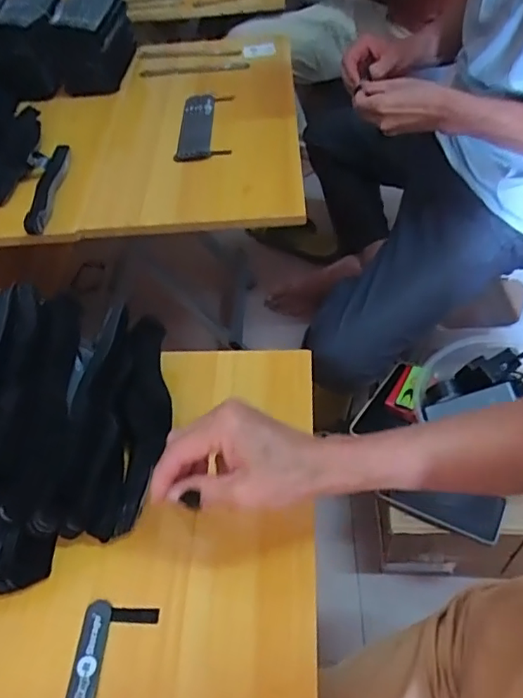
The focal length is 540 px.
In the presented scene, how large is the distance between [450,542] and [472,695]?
0.397 metres

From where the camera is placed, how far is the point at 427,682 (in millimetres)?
430

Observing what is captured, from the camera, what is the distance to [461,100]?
0.749m

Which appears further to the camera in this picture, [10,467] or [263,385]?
[263,385]

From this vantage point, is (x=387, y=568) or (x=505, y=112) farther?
(x=387, y=568)

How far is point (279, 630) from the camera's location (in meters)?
0.397

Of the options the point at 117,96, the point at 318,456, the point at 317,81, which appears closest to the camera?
the point at 318,456

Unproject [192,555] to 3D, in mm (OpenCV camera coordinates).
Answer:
(-53, 158, 416)

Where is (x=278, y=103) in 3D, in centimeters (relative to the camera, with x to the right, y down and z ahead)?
(3.5, -52.6, 116.7)

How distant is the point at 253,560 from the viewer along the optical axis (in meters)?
0.414

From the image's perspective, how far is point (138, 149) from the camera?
1018 millimetres

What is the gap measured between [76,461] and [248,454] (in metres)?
0.165

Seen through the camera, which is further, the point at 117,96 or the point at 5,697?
the point at 117,96

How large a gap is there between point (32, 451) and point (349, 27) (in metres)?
1.210

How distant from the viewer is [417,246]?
2.818 ft

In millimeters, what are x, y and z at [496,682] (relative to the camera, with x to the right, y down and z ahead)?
(148, 209, 342)

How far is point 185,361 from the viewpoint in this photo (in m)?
0.562

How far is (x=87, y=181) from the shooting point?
98.2 cm

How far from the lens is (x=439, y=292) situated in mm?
870

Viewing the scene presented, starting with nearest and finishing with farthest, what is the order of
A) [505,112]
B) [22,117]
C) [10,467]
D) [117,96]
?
[10,467], [505,112], [22,117], [117,96]

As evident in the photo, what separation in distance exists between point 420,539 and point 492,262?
1.408 ft

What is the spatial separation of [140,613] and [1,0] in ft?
3.334

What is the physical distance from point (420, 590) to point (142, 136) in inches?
36.32
